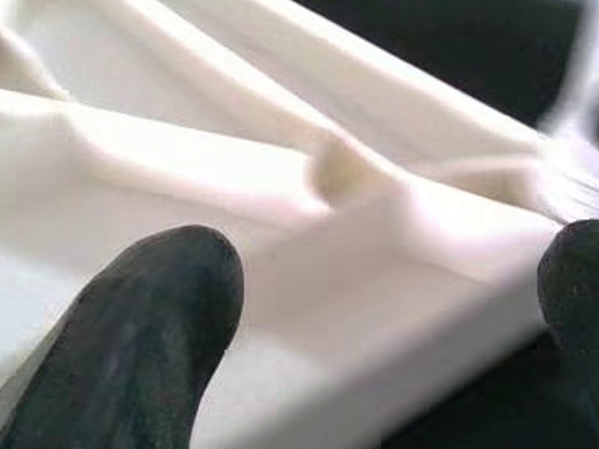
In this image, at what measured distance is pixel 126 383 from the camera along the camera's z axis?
0.06 m

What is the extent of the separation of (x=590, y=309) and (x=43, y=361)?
0.07 meters

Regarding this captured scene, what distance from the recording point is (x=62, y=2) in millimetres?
337

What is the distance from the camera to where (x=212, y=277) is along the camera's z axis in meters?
0.09

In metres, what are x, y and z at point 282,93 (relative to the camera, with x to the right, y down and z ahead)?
(-0.005, -0.043, 0.219)

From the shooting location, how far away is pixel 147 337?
6.9 centimetres

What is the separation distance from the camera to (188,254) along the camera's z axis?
9.1 centimetres

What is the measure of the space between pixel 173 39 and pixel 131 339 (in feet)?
0.73

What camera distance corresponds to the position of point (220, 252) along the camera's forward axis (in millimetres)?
97

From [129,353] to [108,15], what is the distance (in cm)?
28.6

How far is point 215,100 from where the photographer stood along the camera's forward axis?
0.24 meters

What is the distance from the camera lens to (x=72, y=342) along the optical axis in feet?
0.22

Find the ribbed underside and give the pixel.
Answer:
(345, 236)

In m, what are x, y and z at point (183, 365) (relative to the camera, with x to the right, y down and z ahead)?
(-0.013, 0.016, 0.077)

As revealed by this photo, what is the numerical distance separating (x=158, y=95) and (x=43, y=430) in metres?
0.21
